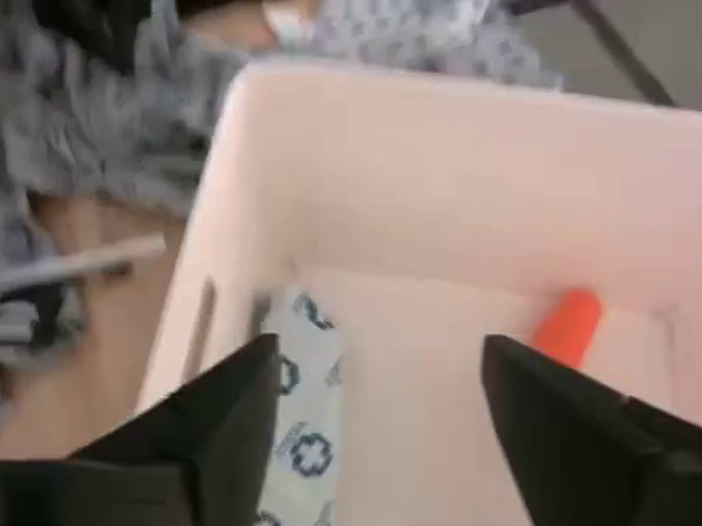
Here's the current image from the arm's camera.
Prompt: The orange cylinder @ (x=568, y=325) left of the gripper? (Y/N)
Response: N

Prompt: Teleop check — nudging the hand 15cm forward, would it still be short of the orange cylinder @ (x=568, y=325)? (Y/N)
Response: Y

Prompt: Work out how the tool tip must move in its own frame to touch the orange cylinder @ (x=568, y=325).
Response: right 16.5cm / down 11.9cm / forward 26.7cm

